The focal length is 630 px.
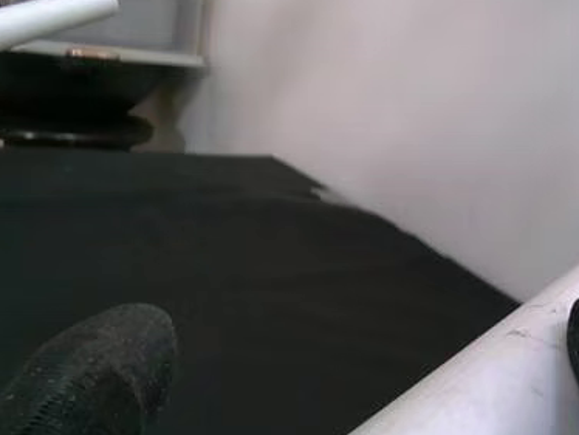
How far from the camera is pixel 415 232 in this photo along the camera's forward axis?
763 millimetres

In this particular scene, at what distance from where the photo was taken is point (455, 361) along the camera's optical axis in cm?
10.5

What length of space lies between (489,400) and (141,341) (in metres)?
0.05

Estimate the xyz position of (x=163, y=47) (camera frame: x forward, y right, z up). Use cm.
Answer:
(105.4, -20.4, 27.7)

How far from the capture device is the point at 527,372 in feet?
0.33

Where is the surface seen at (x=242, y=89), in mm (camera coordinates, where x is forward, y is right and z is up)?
(994, -71, 199)

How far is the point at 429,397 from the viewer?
0.10 meters

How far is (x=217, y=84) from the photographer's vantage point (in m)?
1.05

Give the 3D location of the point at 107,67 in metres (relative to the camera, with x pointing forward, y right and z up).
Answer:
(1.030, -0.288, 0.238)

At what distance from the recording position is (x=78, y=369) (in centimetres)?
7.5

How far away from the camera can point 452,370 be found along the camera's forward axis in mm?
102

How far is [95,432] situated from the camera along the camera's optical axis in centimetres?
7.2

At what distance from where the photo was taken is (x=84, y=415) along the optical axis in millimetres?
71
